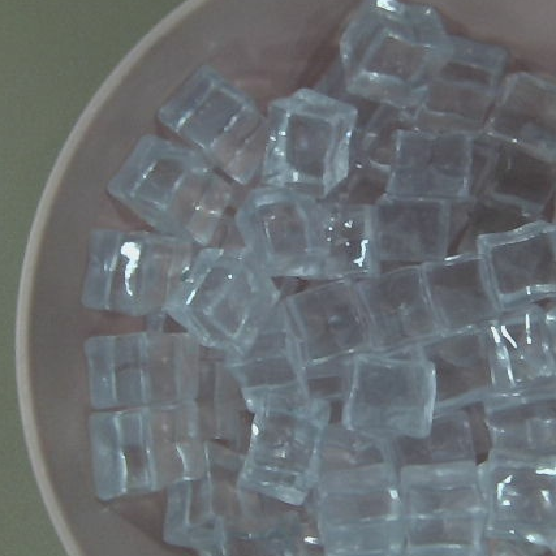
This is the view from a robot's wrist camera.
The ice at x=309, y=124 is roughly 2.4 cm across.
